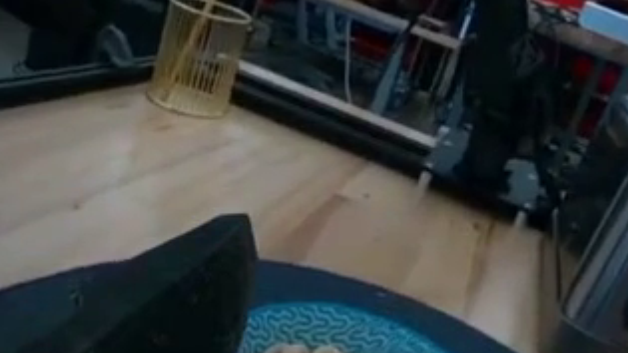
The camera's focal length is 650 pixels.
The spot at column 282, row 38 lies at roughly 3875 millimeters from the camera.
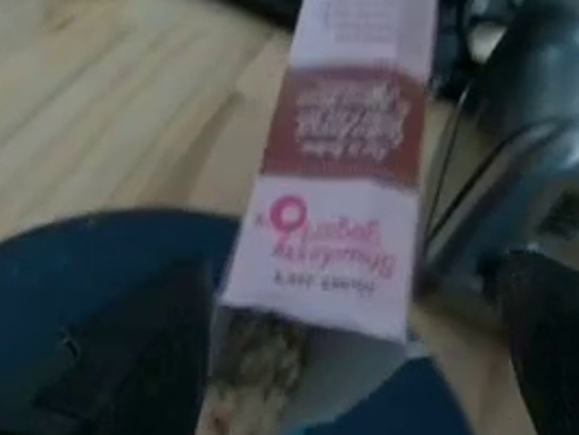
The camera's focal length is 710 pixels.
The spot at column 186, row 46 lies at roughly 655 millimeters from the camera.
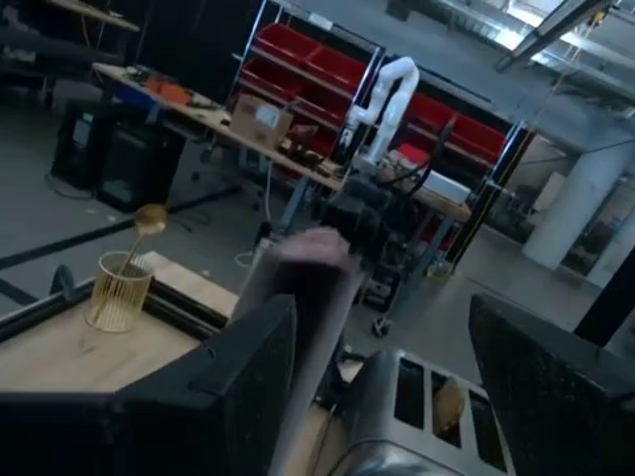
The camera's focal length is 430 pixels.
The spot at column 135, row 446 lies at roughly 41 millimeters from the camera.
